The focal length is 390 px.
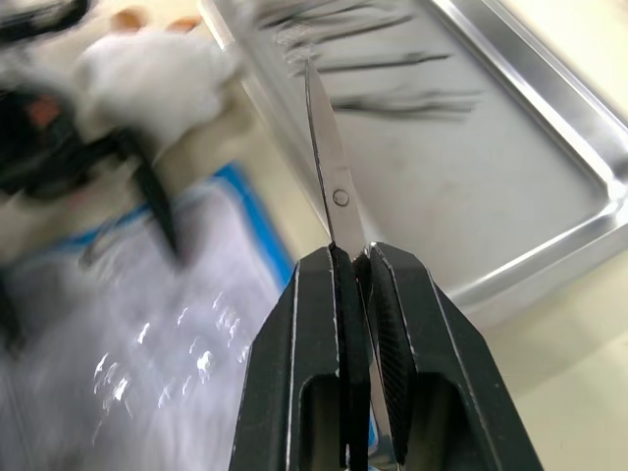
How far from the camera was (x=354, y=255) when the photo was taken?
9.5cm

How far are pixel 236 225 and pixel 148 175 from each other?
5.8 cm

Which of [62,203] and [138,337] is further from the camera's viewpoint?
[62,203]

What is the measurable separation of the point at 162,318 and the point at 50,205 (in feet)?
0.330

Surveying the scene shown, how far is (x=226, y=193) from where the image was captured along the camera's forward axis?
0.230 m

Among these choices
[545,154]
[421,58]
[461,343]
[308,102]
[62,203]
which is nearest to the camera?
[461,343]

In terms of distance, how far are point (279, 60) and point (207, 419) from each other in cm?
23.3

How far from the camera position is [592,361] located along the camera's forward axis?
19.7 cm

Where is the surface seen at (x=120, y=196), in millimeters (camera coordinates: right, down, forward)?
(-117, -19, 227)

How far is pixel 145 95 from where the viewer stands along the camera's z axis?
210mm

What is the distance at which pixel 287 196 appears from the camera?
9.22 inches

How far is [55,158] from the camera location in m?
0.202

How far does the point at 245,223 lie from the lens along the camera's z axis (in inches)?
8.78

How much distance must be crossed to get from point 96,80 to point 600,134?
0.305 meters

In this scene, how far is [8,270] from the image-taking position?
20.1 cm

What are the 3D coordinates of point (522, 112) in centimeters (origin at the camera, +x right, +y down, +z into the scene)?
(14.8, -8.5, 27.8)

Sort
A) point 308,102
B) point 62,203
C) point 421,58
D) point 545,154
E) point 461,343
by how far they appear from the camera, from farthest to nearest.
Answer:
1. point 421,58
2. point 545,154
3. point 62,203
4. point 308,102
5. point 461,343

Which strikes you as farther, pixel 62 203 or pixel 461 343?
pixel 62 203

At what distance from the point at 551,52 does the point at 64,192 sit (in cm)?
33.3

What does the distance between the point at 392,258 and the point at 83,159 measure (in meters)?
0.199

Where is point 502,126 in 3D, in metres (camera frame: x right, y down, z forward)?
(0.130, -0.073, 0.271)

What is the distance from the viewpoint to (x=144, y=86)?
209 millimetres

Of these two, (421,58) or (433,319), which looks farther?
(421,58)
